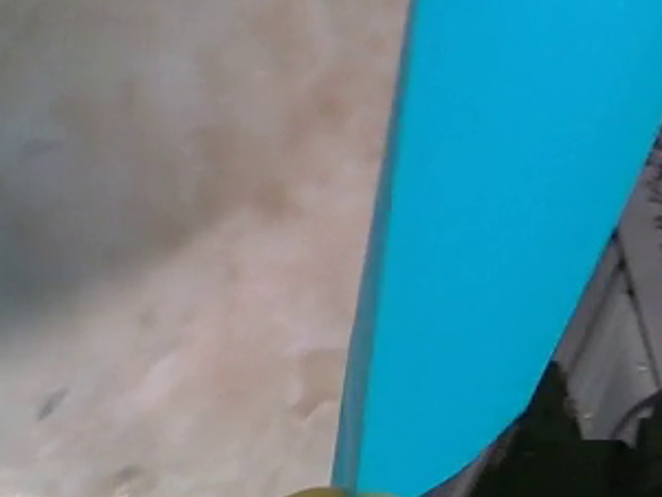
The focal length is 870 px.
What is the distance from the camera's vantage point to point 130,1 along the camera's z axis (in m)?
0.318

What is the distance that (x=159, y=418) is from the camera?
305 millimetres

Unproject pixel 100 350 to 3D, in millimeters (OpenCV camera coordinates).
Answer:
(-76, 34, 288)

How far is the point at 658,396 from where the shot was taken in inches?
16.81

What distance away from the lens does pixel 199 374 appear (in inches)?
12.73

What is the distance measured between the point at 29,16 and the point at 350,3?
0.205 m

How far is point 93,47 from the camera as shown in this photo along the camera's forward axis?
30.0cm

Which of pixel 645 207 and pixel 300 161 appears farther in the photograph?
pixel 645 207

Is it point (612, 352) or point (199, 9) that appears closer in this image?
point (199, 9)

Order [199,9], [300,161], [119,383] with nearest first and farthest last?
[119,383] < [199,9] < [300,161]

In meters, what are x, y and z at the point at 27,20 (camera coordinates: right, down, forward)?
(-0.098, -0.074, 0.279)

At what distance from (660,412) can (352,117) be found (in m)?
0.208

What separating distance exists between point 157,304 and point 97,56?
90 millimetres

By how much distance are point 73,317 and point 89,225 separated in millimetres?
32

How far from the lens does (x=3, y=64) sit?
269mm

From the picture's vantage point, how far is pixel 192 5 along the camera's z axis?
1.134ft

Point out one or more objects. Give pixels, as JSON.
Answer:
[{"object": "sheet", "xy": [579, 58]}]

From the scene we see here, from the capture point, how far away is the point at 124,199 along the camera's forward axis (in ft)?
0.999
